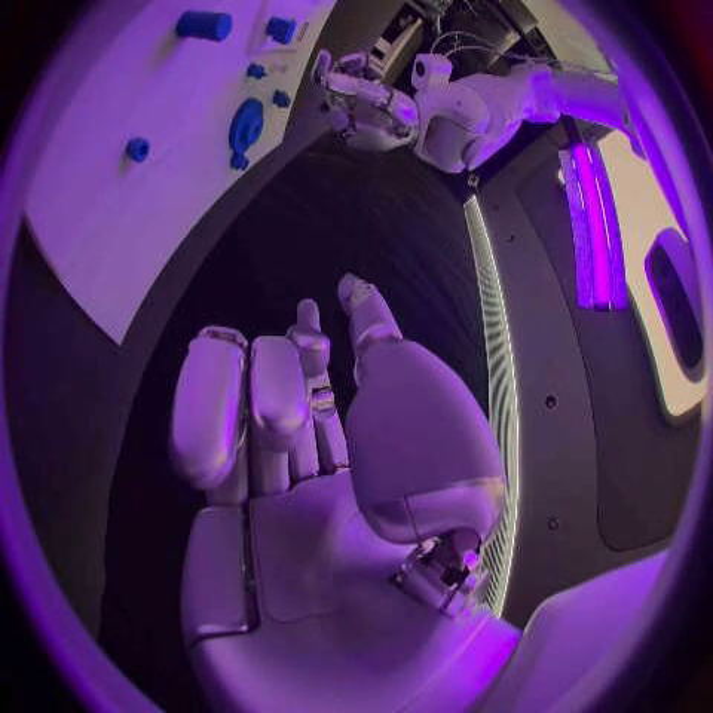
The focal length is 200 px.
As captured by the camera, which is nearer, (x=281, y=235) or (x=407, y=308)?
(x=281, y=235)

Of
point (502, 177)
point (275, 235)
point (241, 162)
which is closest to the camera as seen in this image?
point (241, 162)

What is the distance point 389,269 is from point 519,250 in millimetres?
1490

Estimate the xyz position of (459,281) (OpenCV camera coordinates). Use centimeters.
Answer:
(84.6, -45.2, 136.9)

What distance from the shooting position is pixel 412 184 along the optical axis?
1.46 metres

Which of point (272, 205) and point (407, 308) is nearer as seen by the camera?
point (272, 205)

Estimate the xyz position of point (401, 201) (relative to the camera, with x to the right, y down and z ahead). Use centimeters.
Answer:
(37.7, -89.0, 126.4)

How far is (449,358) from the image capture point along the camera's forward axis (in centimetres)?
103.7

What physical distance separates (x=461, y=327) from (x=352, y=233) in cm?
83.9

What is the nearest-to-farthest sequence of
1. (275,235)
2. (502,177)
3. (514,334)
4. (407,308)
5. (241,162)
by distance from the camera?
(241,162) → (275,235) → (407,308) → (514,334) → (502,177)

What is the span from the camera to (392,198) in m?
1.21

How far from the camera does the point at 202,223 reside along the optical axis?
0.23 metres

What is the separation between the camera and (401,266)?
1.03 metres

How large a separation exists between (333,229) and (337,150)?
65.6 centimetres

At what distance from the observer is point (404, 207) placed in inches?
49.35

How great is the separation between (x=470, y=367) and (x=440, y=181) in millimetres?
1958

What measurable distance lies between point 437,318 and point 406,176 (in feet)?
3.82

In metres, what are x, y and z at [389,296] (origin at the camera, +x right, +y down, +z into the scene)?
(0.190, -0.222, 0.923)

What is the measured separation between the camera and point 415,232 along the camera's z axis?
4.002 ft

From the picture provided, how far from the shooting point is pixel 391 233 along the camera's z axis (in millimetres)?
1073

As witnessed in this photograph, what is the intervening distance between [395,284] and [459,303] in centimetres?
62.1

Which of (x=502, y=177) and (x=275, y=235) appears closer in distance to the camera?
(x=275, y=235)

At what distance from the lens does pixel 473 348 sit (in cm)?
121.0
